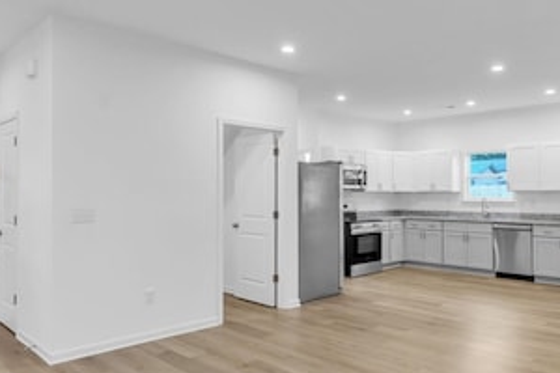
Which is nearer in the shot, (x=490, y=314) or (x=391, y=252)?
(x=490, y=314)

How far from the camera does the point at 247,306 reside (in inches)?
236

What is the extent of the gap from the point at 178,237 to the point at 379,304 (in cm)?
254

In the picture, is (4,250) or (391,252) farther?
(391,252)

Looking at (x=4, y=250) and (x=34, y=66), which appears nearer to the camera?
(x=34, y=66)

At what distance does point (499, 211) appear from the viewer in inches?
323

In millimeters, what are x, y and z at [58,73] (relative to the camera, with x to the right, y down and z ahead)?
(-1688, -875, 4289)

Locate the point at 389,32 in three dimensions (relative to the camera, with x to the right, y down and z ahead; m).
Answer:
(0.99, -1.35, 4.40)

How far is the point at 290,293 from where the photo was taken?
593 cm

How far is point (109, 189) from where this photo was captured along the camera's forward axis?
4.51 m

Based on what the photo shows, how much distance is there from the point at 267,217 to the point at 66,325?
2.40 metres

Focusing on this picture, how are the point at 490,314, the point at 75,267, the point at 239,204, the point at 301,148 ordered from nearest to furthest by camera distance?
the point at 75,267, the point at 490,314, the point at 239,204, the point at 301,148

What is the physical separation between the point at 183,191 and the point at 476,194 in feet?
18.9

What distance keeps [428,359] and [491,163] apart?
5.48 m

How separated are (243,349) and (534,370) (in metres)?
2.36

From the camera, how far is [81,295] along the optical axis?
434cm

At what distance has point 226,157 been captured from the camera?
6.54 meters

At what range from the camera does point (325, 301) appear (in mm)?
6216

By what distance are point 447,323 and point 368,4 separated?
10.4 ft

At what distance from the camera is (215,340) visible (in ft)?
15.2

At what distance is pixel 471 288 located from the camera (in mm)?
6754

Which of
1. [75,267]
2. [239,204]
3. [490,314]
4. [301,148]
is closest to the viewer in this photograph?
[75,267]

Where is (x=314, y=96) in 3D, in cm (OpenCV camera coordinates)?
(54, -128, 722)
